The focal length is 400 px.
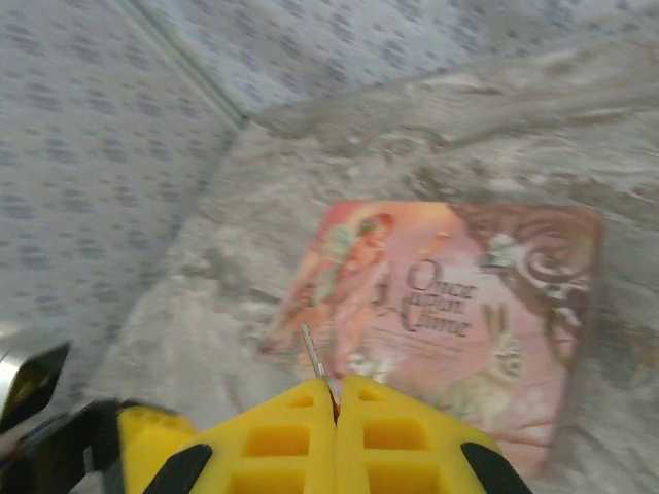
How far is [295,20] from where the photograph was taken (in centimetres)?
61.0

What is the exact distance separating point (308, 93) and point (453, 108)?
12.23 inches

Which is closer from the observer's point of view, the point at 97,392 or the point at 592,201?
the point at 592,201

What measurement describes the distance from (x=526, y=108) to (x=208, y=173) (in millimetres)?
629

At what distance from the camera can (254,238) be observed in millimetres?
623

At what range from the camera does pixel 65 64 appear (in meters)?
0.66

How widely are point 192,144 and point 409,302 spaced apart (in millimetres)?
672

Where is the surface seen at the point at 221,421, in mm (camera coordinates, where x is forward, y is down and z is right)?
(466, 204, -128)

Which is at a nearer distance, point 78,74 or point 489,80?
point 489,80

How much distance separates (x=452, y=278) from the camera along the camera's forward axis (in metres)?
0.30

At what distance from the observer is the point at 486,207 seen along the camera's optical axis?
31.1 cm

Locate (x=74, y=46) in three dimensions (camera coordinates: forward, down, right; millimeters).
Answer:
(665, -334, -429)

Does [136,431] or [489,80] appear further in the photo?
[489,80]

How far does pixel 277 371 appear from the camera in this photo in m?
0.46

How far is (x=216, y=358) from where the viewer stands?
527 millimetres

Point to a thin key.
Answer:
[315, 360]

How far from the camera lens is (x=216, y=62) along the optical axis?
2.507 feet

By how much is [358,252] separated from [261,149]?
47.0 centimetres
